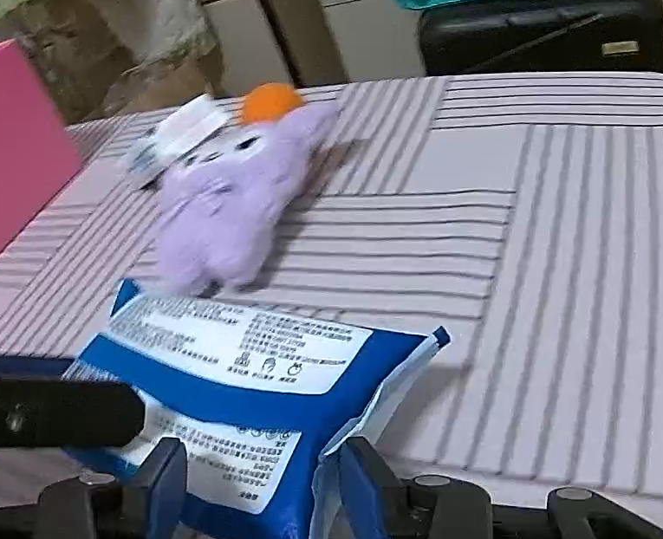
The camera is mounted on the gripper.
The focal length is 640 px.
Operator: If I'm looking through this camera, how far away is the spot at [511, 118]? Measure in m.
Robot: 0.320 metres
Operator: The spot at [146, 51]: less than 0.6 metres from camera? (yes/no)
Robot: no
